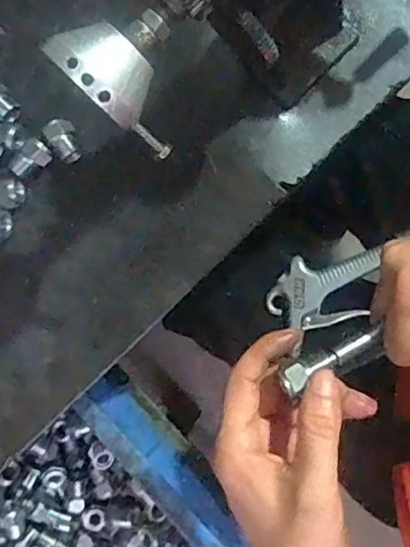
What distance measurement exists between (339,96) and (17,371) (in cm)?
30.6

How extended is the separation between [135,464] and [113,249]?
0.611 feet

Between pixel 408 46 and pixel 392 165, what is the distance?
0.140m

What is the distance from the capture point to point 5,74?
0.426 meters

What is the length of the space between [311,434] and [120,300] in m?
0.185

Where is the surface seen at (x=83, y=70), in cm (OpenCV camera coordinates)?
(-5.3, -8.9, 24.0)

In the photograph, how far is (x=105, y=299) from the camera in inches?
16.89

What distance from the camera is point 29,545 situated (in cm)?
59.9

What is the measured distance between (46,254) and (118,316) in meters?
0.070

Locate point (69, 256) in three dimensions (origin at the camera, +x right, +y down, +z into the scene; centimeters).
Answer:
(-9.7, -1.7, 43.1)

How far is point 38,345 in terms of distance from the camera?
16.94 inches

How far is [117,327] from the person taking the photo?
0.427 metres

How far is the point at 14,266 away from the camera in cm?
42.8

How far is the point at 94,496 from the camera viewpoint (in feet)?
1.976

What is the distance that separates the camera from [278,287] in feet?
1.776

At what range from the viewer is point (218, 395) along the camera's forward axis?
3.328 ft

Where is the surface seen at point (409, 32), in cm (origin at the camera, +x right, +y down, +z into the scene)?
(16.4, -19.4, 40.8)
